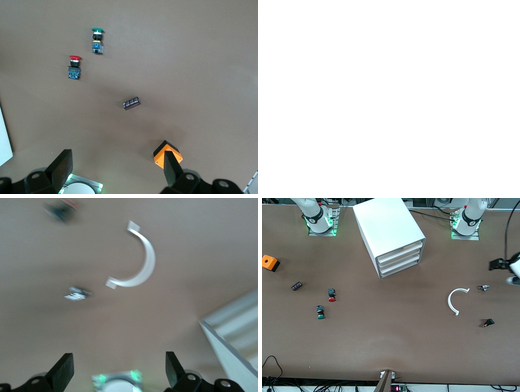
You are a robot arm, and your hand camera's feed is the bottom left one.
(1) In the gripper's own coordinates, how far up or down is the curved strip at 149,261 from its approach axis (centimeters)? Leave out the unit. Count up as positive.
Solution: 14.2
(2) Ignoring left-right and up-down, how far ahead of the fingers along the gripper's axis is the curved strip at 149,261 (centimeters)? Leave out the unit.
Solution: 31.5
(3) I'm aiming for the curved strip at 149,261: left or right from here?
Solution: right
